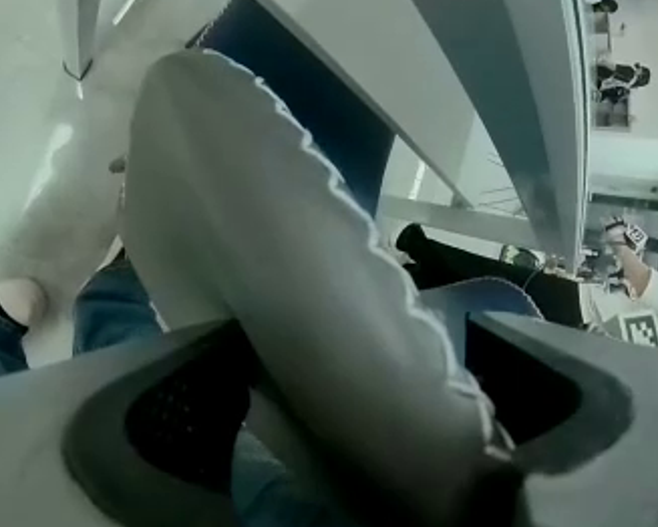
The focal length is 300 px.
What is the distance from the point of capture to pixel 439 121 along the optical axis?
38.6 cm

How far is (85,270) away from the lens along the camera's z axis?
626 mm

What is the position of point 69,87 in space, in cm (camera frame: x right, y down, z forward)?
(-55.6, -32.1, 46.0)

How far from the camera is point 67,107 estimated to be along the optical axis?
475 mm

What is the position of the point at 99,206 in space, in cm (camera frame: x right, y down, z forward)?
(-51.7, -9.8, 60.0)

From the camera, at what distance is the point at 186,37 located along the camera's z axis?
0.56 metres

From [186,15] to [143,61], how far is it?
0.523ft

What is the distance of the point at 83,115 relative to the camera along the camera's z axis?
503 millimetres

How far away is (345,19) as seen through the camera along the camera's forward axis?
0.23 meters

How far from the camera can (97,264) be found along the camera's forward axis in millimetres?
640

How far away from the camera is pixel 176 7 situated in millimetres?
514

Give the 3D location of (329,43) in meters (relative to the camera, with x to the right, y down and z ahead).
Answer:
(-0.003, -0.196, 0.226)

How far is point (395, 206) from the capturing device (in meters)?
0.67
